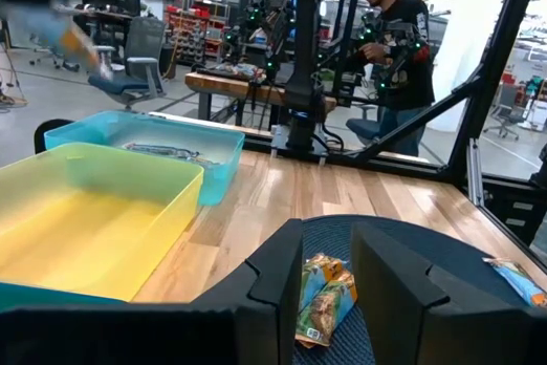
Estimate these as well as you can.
### How far is it, along the gripper's heading, from the fingertips to the yellow bin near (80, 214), in centimetres?
That'd be 29.2 cm.

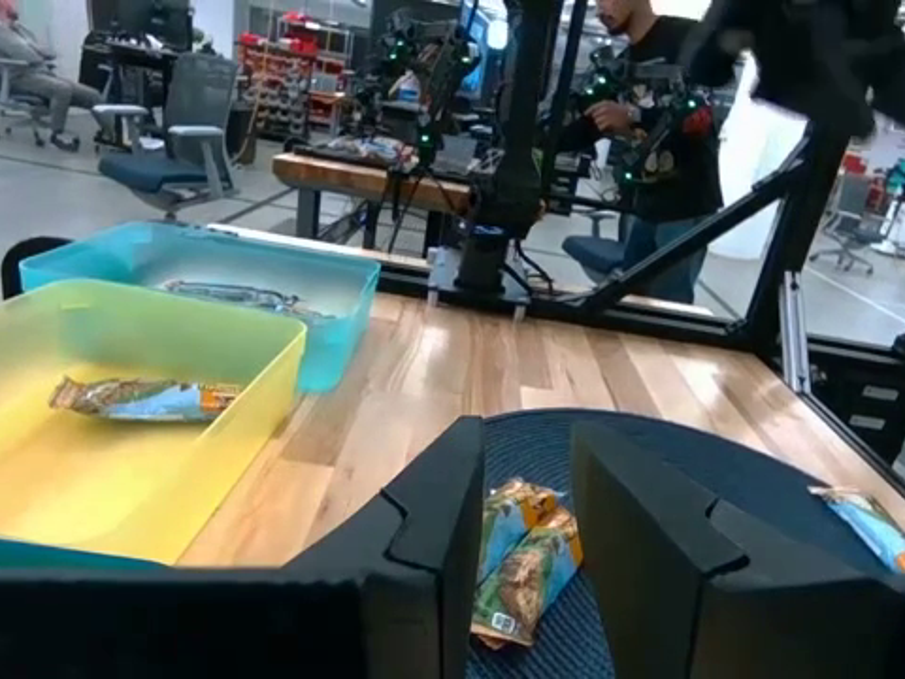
### How far is it, along the gripper's heading, from the fingertips to the yellow bin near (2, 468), in centimetres?
That'd be 21.5 cm.

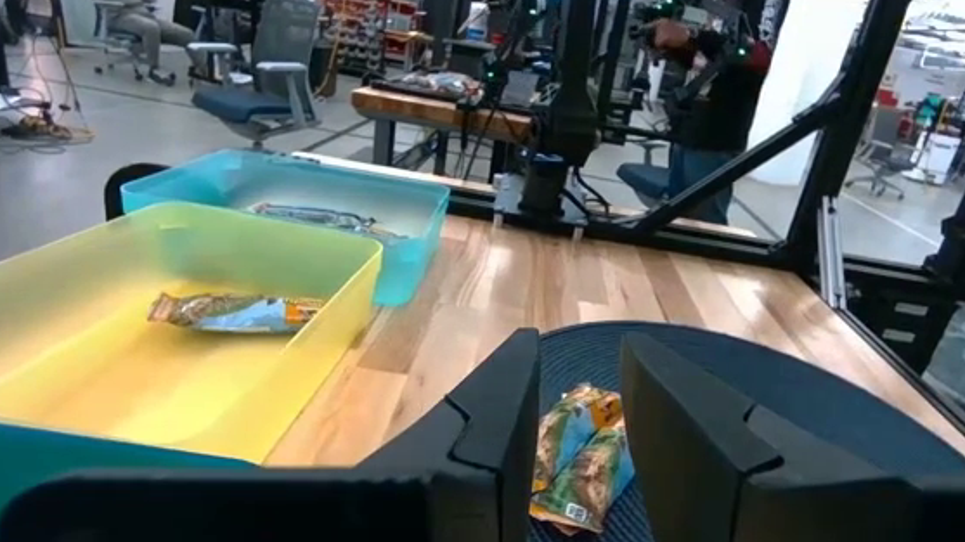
### How far is it, along the gripper's heading, from the fingertips to the yellow bin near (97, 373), in centimetres?
That'd be 21.8 cm.

